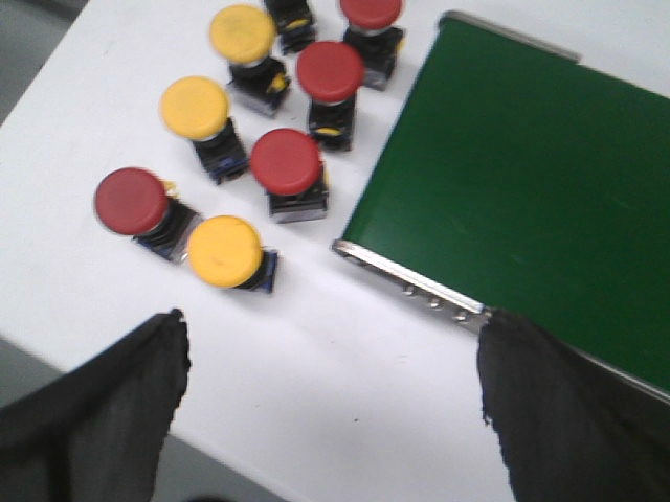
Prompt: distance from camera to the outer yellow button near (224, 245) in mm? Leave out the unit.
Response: 260

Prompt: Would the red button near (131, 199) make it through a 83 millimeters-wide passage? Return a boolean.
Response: True

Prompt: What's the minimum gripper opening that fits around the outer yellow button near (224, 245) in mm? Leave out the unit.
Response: 36

